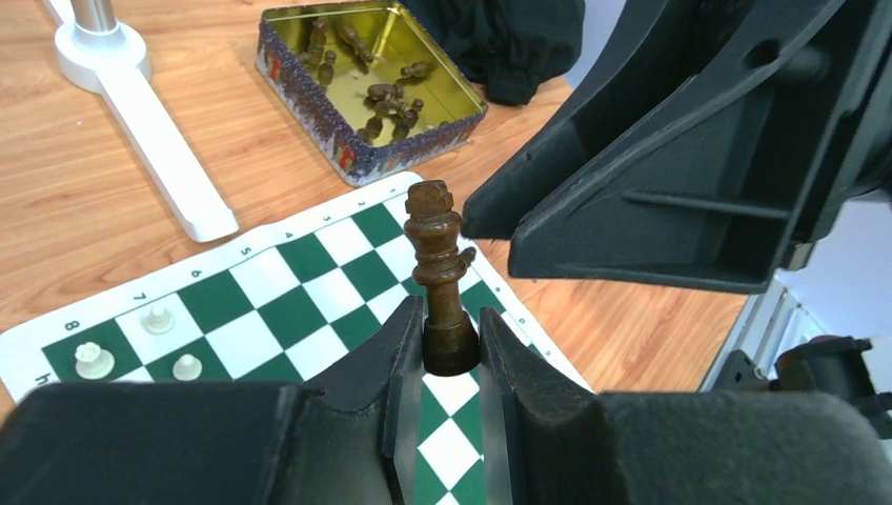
Would you need to slide right to line up with the board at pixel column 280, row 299? Return JSON. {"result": false}
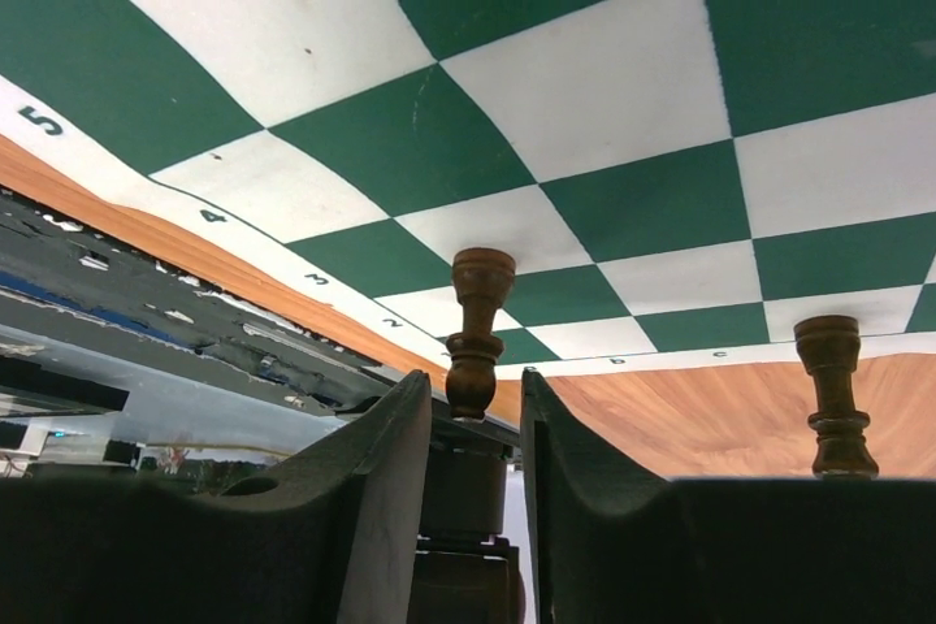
Would you need to slide right to line up with the green-and-white chessboard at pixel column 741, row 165? Return JSON. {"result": true}
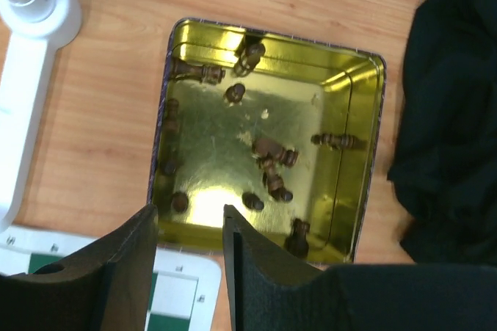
Would you need to slide right to line up with the shiny gold rectangular tin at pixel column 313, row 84? Return JSON. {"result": true}
